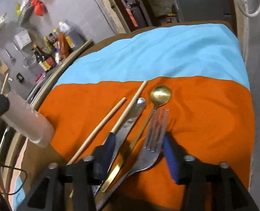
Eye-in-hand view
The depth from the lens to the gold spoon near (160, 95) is 14 centimeters.
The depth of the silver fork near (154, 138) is 11 centimeters.
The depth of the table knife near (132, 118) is 15 centimeters.
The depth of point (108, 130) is 15 centimeters.
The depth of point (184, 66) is 15 centimeters.
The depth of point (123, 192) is 9 centimeters.
